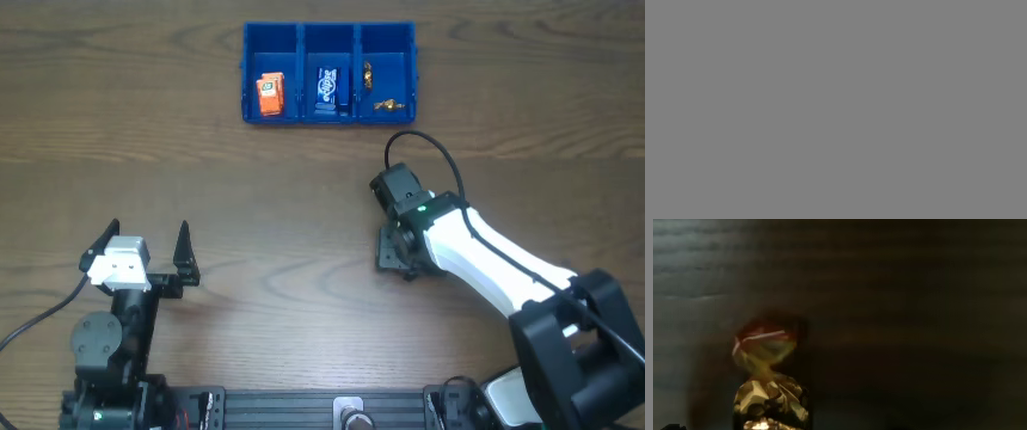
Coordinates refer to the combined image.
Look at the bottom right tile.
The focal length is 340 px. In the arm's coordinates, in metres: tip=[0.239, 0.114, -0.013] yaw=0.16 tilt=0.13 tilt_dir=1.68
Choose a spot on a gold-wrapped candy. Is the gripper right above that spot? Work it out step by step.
Gold-wrapped candy: pixel (769, 405)
Spot straight below the gripper: (791, 427)
Error right in the picture ≈ -0.006 m
Error up in the picture ≈ 0.012 m
Picture right, in the arm's axes = (cos(yaw), sin(yaw)) = (cos(0.16), sin(0.16)) = (0.987, 0.159)
Picture up, in the arm's axes = (-sin(yaw), cos(yaw)) = (-0.159, 0.987)
Move = error right × picture right + error up × picture up = -0.006 × (0.987, 0.159) + 0.012 × (-0.159, 0.987) = (-0.008, 0.011) m
New position = tip + move = (0.239, 0.114) + (-0.008, 0.011) = (0.231, 0.125) m
Distance to move = √((-0.008)² + 0.011²) = 0.014 m
Lined up (within 0.02 m)? 0.014 < 0.02, so yes
